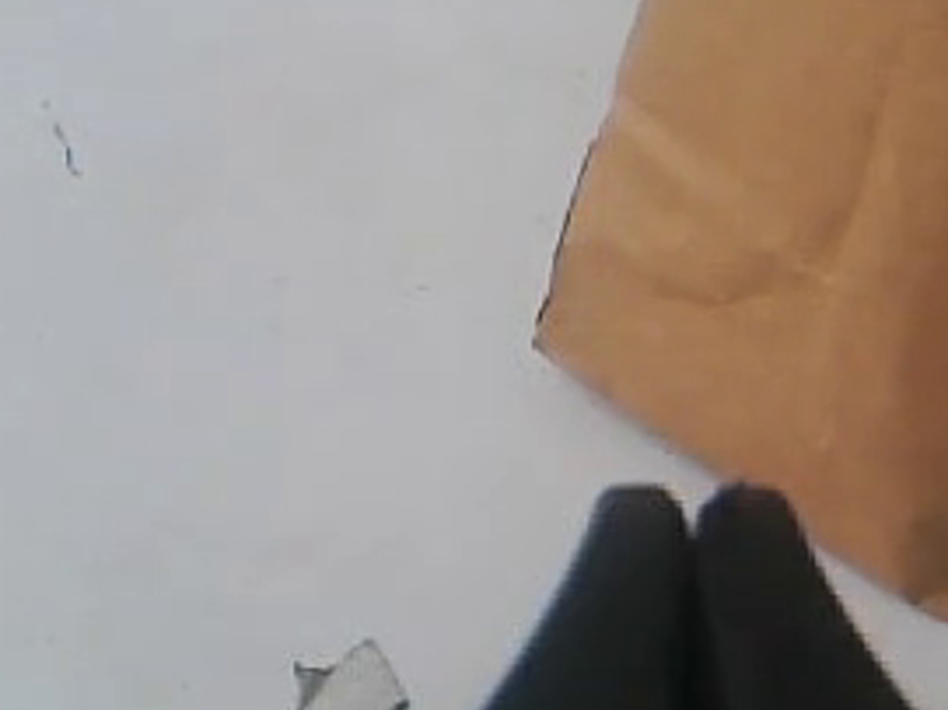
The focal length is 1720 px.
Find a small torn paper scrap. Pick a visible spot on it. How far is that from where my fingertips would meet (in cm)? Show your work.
Where the fingertips would meet: pixel (692, 611), depth ≈ 12.0 cm
Small torn paper scrap: pixel (351, 694), depth ≈ 31.4 cm
Ahead = object depth − fingertip depth = 31.4 − 12.0 = 19.4 cm
Right of the fingertips ≈ -5.9 cm
Down from the fingertips ≈ 6.7 cm
Total distance = √(ahead² + right² + down²) = √(19.4² + (-5.9)² + 6.7²) = 21.4 cm
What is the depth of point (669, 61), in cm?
33.8
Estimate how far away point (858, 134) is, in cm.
30.9
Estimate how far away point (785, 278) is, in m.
0.341
